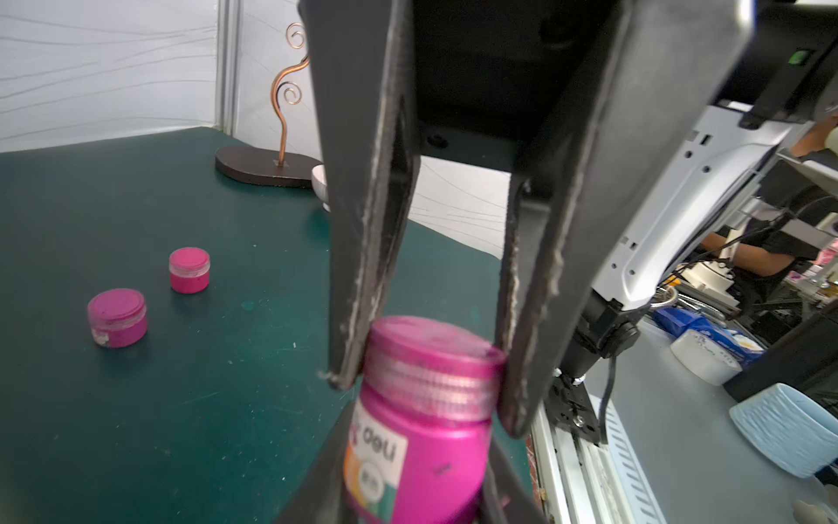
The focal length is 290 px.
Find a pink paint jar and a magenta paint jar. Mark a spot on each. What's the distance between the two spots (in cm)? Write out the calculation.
Pink paint jar: at (118, 306), depth ≈ 23.4 cm
Magenta paint jar: at (420, 430), depth ≈ 5.9 cm
Difference across the image ≈ 23.8 cm
Depth difference = 23.4 - 5.9 = 17.5 cm
Total distance = sqrt(difference across the image^2 + depth difference^2) = sqrt(23.8^2 + 17.5^2) = 29.5 cm
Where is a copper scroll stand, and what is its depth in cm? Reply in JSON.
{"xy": [257, 166], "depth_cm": 54.1}
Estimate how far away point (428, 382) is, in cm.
6.0
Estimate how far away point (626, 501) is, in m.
0.303
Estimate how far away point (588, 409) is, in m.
0.375
